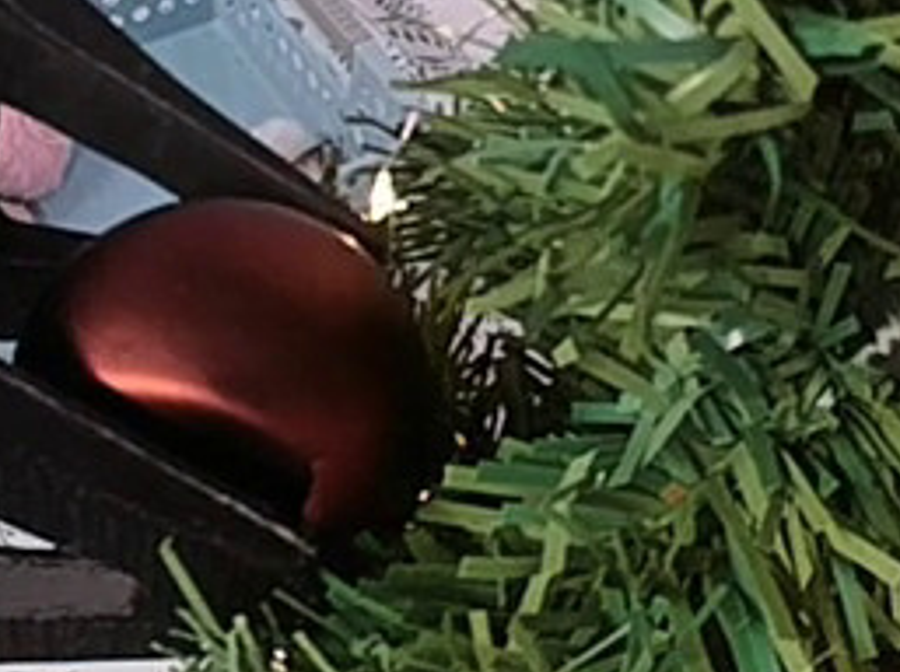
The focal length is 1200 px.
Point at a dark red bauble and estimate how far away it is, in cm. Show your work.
Pixel: (246, 327)
Edge pixels: (91, 246), (442, 451)
Size in pixels = √((442 − 91)² + (451 − 246)²) = 406 px
Actual size ≈ 4.2 cm
Distance = focal length × actual size ÷ size in pixels = 1200 × 4.2 ÷ 406 = 12.4 cm
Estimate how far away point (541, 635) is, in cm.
9.5
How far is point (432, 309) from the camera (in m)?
0.131
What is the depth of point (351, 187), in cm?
53.7
